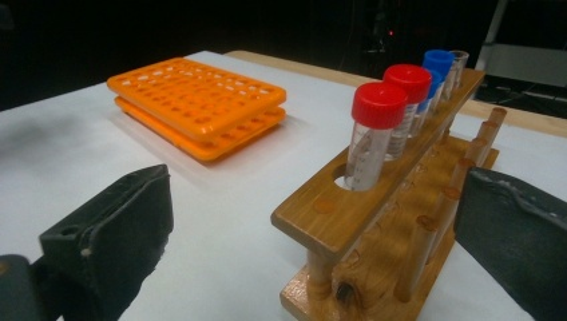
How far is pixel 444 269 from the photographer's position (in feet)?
0.631

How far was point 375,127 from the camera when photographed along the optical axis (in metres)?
0.115

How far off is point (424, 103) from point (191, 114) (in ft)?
0.759

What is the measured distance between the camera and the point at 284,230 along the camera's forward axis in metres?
0.128

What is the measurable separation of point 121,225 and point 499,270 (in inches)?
3.55

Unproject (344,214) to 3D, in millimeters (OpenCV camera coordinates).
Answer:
(26, 24, 126)

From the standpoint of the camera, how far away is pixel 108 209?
62 millimetres

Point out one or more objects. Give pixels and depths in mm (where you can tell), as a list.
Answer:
- orange tube rack (197, 104): 320 mm
- wooden rack (373, 221)

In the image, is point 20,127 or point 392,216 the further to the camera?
point 20,127

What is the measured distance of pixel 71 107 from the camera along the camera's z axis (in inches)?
17.76

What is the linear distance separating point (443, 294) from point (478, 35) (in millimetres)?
2080

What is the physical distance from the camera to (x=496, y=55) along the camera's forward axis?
1385 mm

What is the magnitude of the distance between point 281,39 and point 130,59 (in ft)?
2.952

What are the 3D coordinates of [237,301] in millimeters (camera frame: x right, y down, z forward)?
(-29, 90, 185)

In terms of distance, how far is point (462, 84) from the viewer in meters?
0.230

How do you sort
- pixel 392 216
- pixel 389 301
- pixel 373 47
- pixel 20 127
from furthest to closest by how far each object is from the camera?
1. pixel 373 47
2. pixel 20 127
3. pixel 392 216
4. pixel 389 301

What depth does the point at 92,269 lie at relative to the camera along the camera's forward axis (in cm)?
5.6

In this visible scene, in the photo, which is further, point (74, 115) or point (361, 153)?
point (74, 115)
